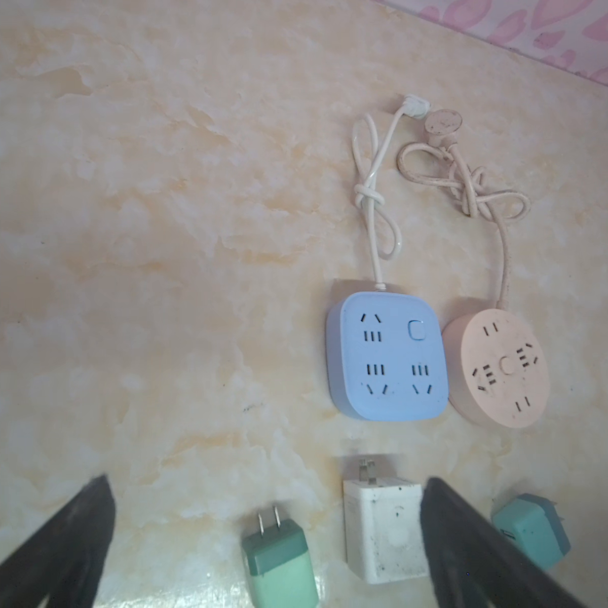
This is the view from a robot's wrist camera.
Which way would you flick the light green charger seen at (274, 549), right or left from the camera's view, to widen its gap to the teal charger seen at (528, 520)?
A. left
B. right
A
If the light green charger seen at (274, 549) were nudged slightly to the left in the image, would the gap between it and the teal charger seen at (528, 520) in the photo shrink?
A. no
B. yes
A
